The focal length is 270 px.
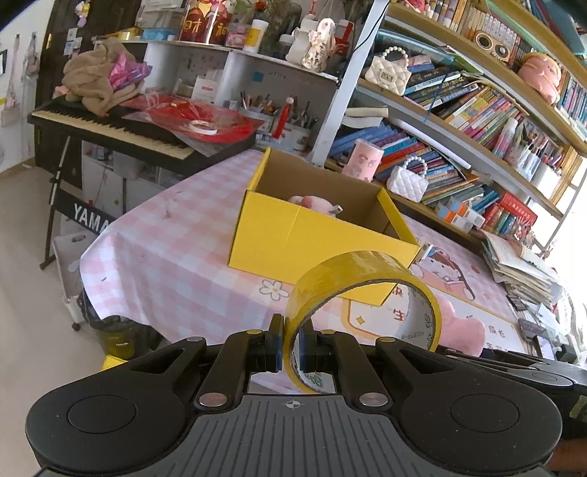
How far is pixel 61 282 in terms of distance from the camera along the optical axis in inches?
33.53

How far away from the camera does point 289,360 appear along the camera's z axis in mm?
113

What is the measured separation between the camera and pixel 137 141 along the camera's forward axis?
0.591 metres

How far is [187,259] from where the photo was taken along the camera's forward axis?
13.74 inches

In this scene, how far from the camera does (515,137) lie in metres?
0.630

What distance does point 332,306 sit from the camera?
37.3cm

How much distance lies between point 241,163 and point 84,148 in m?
1.085

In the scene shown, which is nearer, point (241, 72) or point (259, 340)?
point (259, 340)

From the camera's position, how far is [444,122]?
2.170 feet

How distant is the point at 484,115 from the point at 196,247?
3.064ft

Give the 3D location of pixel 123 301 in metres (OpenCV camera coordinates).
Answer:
(-0.314, 0.088, 0.428)

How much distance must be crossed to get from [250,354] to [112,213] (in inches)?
55.60

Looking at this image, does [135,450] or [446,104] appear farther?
[446,104]

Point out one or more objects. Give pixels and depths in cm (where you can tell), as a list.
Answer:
- keyboard piano [117,132]: 60.1 cm
- yellow tape roll [361,283]
- open yellow cardboard box [294,235]: 33.3 cm

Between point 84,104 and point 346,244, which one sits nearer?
point 346,244

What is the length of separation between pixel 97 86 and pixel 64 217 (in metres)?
0.706

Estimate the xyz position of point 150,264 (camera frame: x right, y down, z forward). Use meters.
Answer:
(-0.204, 0.015, 0.349)

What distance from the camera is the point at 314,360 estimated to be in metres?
0.094
